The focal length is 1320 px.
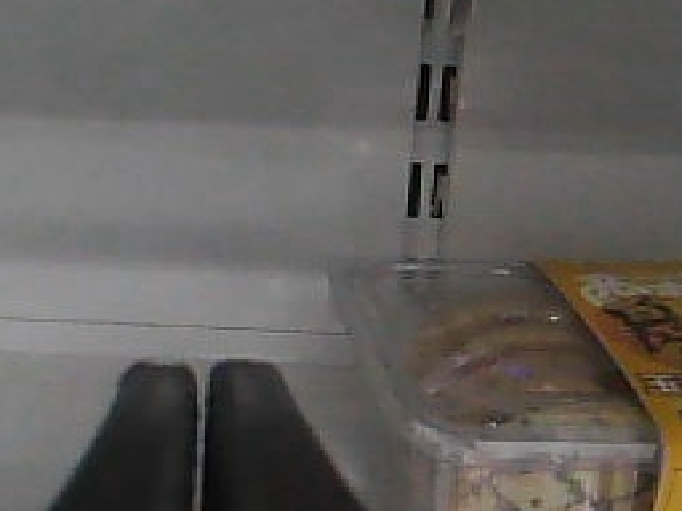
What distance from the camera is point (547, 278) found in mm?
542

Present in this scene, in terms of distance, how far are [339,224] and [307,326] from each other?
55mm

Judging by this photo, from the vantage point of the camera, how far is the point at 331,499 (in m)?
0.09

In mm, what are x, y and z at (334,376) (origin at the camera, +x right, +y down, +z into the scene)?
(-4, 57, 636)

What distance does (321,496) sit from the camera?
0.306 feet

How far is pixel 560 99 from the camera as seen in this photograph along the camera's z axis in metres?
0.61

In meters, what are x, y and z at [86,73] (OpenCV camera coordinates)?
(-0.117, -0.084, 0.594)

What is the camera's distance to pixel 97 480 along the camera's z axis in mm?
93

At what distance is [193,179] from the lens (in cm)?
61.5

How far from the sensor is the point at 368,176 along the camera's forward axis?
0.62 metres

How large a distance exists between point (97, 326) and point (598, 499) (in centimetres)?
28.6

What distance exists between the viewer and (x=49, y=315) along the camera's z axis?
64.0cm

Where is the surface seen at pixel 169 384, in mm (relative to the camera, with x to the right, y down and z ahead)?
(-14, 11, 110)

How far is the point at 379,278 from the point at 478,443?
0.13 metres

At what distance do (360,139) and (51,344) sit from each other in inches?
7.24

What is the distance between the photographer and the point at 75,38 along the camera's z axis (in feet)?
1.93
